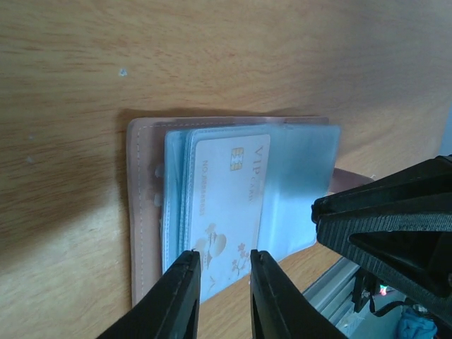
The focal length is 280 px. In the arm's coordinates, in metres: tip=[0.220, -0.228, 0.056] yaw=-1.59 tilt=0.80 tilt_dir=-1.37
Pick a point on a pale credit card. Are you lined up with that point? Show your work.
Pale credit card: at (229, 171)
Going straight down, the gripper lands at: (166, 227)
Offset right in the image ≈ 0.036 m
Offset up in the image ≈ 0.019 m
Image right, in the arm's axes = (cos(yaw), sin(yaw)) = (cos(-1.59), sin(-1.59)) = (-0.019, -1.000)
Image up, in the arm's axes = (-sin(yaw), cos(yaw)) = (1.000, -0.019)
Move = offset right × image right + offset up × image up = 0.036 × (-0.019, -1.000) + 0.019 × (1.000, -0.019) = (0.018, -0.036) m
Goal = tip + move = (0.220, -0.228) + (0.018, -0.036) = (0.238, -0.264) m
Distance to move = √(0.018² + (-0.036)²) = 0.040 m
Lined up (within 0.02 m)? 0.040 ≥ 0.02, so no
